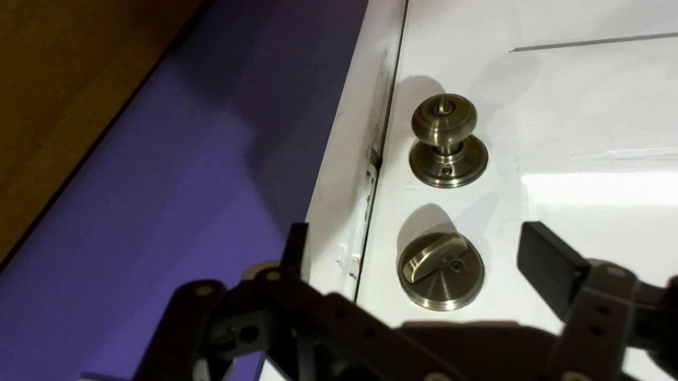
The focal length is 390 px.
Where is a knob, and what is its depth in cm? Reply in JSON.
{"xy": [448, 154], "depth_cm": 33.2}
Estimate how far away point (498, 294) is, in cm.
26.9
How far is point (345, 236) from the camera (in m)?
0.307
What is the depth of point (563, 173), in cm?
31.6
